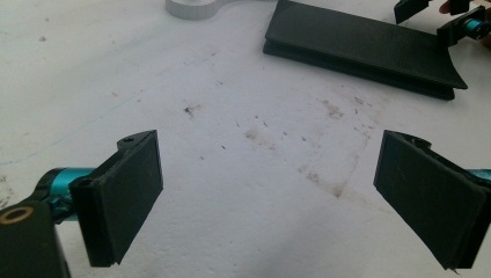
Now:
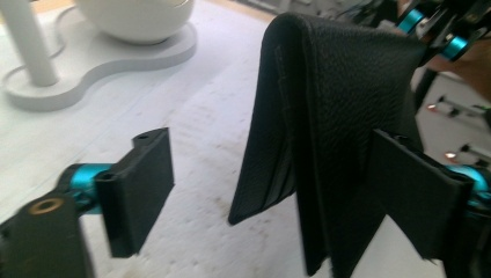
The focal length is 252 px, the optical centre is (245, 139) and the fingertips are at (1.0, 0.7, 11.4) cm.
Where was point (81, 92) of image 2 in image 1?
[216, 9]
